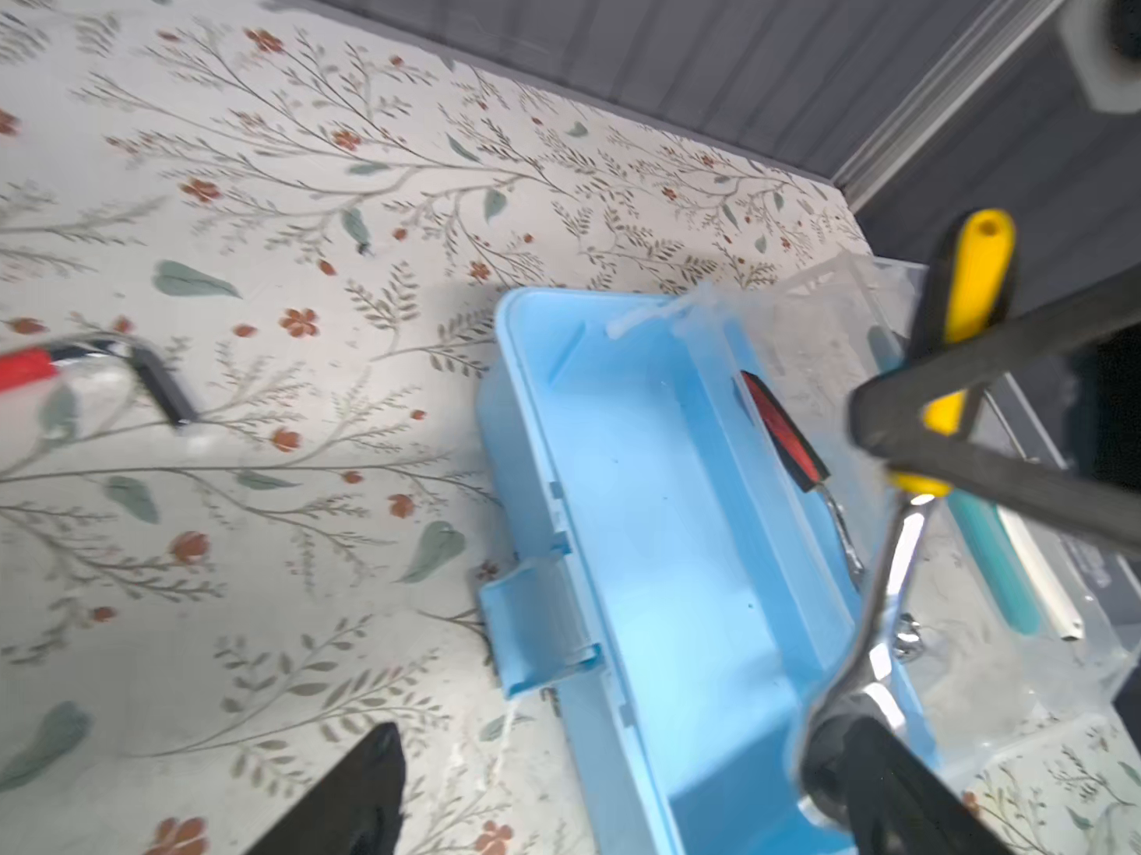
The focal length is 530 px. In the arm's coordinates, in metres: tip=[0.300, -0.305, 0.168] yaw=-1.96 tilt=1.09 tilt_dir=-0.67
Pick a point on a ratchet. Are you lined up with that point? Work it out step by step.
Ratchet: pixel (887, 581)
Spot straight below the gripper: (439, 779)
Gap right in the image ≈ 0.073 m
Gap up in the image ≈ 0.039 m
Image right, in the arm's axes = (cos(yaw), sin(yaw)) = (cos(-1.96), sin(-1.96)) = (-0.379, -0.925)
Image up, in the arm's axes = (-sin(yaw), cos(yaw)) = (0.925, -0.379)
Move = gap right × image right + gap up × image up = 0.073 × (-0.379, -0.925) + 0.039 × (0.925, -0.379) = (0.008, -0.082) m
Goal = tip + move = (0.300, -0.305) + (0.008, -0.082) = (0.308, -0.387) m
Distance to move = √(0.008² + (-0.082)²) = 0.082 m
Lined up (within 0.02 m)? 0.082 ≥ 0.02, so no
